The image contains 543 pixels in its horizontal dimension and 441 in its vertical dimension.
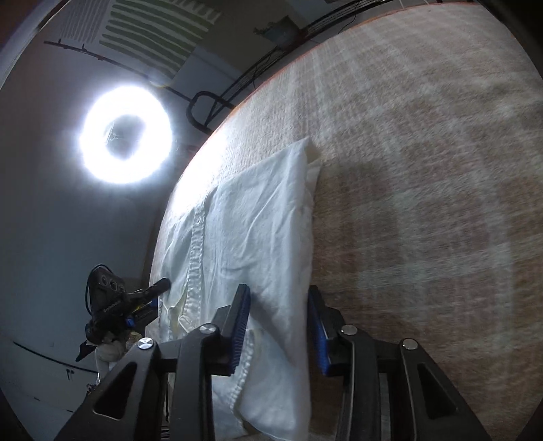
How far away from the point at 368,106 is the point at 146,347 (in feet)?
0.702

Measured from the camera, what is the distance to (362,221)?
125 millimetres

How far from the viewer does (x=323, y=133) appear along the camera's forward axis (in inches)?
6.82

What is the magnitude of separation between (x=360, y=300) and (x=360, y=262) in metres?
0.023

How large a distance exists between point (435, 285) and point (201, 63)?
1563mm

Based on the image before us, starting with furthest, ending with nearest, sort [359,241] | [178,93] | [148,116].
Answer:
1. [178,93]
2. [148,116]
3. [359,241]

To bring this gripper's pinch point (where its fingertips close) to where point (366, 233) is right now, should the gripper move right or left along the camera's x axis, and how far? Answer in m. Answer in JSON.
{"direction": "right", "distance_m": 0.059}

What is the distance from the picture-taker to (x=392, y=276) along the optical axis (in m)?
0.100

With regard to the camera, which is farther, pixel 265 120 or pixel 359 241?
pixel 265 120

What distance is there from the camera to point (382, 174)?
0.393 feet

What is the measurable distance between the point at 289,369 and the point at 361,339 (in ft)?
0.183

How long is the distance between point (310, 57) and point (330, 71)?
0.099m

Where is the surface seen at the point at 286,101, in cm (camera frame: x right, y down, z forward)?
(2.3, -18.0, 24.8)

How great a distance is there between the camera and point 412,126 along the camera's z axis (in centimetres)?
10.6

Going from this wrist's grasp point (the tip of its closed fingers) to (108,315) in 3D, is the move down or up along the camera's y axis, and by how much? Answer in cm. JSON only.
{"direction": "down", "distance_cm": 8.8}

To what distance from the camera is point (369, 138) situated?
134 mm

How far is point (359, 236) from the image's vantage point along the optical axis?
4.89 inches

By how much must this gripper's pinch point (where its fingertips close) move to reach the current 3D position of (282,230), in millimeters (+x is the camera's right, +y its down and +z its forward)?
(7, -38, 7)

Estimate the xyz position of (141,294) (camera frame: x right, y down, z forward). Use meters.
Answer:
(-0.210, 0.101, 0.288)

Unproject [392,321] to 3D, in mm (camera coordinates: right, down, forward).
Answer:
(66, 47, 91)

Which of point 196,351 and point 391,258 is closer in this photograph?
point 196,351

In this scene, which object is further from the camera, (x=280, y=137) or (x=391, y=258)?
(x=280, y=137)

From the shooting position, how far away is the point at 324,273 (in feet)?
0.448

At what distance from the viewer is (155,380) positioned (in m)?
0.052

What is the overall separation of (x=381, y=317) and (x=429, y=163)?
95 millimetres

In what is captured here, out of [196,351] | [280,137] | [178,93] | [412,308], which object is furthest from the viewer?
[178,93]

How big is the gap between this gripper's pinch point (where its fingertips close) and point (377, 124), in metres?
0.145
